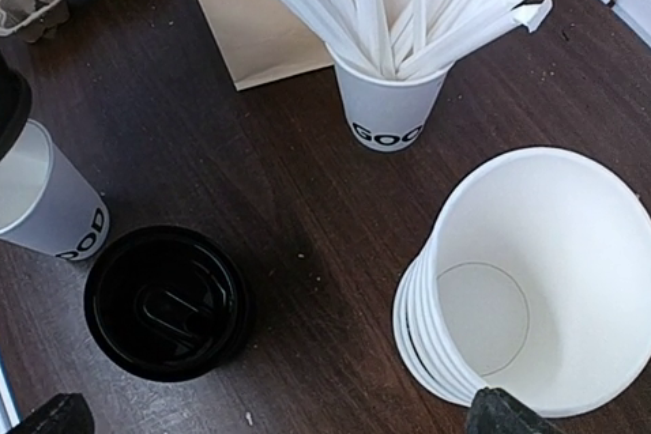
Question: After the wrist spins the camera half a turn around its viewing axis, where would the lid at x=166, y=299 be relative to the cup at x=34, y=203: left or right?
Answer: Left.

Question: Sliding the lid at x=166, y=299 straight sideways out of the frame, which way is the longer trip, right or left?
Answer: Right.

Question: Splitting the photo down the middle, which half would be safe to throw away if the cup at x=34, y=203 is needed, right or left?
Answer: Right.

